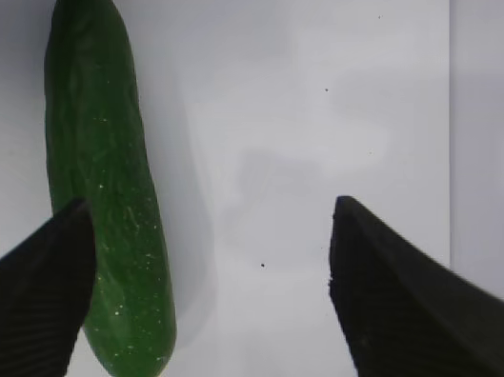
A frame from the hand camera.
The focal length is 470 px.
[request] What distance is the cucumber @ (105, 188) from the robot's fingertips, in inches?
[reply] 2.4 inches.
